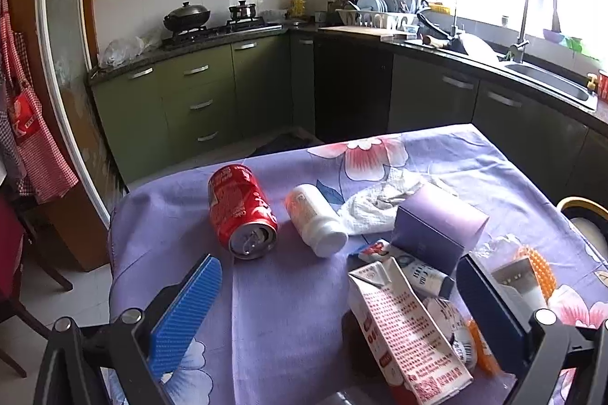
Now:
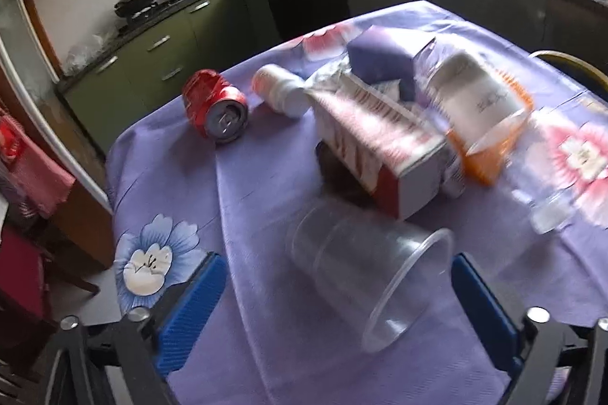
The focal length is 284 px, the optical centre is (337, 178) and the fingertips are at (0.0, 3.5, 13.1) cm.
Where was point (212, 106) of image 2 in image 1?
[241, 225]
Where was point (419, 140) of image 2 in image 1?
[450, 375]
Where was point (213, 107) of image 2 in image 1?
[242, 227]
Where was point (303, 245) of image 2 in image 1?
out of view
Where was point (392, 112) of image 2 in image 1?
[434, 334]
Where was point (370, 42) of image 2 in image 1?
[422, 210]
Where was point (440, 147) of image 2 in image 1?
[468, 384]
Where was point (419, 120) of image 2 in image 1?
[454, 346]
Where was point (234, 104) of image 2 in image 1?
[264, 228]
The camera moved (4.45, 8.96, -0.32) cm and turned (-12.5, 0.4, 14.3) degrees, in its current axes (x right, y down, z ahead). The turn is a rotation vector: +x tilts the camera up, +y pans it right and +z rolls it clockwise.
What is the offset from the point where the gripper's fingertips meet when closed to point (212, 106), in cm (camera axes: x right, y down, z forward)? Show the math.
Match in image 1: (241, 225)
Lens distortion: too large to triangulate
Depth by eye ≈ 28.0 cm
Right of the camera ≈ -13.6 cm
Down from the camera ≈ -7.9 cm
Offset = (right, down, depth) - fingertips = (-13.6, -7.9, 28.0) - (0.0, 3.5, 13.1) = (-13.6, -11.4, 14.9) cm
If I closed now, would that point be between the fingertips? no
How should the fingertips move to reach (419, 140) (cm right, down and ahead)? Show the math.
Match in image 1: (450, 375)
Lens distortion: too large to triangulate
Depth by eye ≈ 15.6 cm
Right of the camera ≈ 4.7 cm
Down from the camera ≈ -2.2 cm
Offset = (right, down, depth) - fingertips = (4.7, -2.2, 15.6) - (0.0, 3.5, 13.1) = (4.7, -5.7, 2.5) cm
If I closed now, would that point be between the fingertips? no
